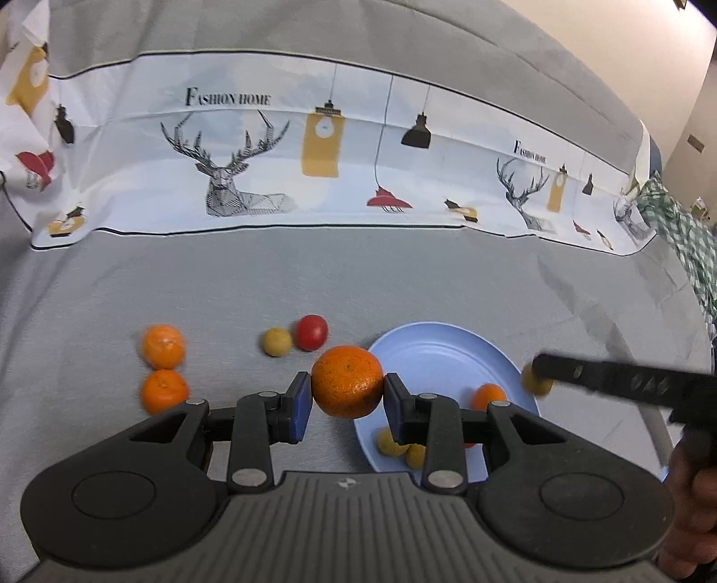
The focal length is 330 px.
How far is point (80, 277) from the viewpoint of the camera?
26.7cm

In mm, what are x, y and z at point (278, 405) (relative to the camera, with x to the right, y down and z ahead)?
(-24, 34, 104)

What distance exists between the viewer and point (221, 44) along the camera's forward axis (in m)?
0.331

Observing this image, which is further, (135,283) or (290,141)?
(290,141)

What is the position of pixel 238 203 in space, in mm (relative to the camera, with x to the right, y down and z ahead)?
(-151, -131, 421)

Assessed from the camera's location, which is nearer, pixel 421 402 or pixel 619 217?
pixel 421 402

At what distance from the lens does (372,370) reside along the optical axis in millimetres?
145

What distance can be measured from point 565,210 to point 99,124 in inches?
40.99

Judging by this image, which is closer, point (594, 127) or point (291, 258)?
point (291, 258)

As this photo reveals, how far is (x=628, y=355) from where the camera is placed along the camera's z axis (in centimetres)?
40.4

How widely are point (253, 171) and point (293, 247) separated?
167 millimetres

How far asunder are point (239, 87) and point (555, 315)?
58.4cm

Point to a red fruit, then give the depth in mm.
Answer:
(311, 332), 303 mm

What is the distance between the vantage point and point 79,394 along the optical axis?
202 millimetres

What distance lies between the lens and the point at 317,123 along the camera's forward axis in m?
0.468

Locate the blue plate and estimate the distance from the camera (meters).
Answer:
[429,354], 0.332 meters

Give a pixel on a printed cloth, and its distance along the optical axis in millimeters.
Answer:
[313, 157], 498 millimeters

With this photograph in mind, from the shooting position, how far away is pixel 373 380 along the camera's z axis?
0.464 feet

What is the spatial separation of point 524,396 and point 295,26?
0.560 meters

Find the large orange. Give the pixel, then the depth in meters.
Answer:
(347, 388), 0.137 meters

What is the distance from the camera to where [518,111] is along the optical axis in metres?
0.547
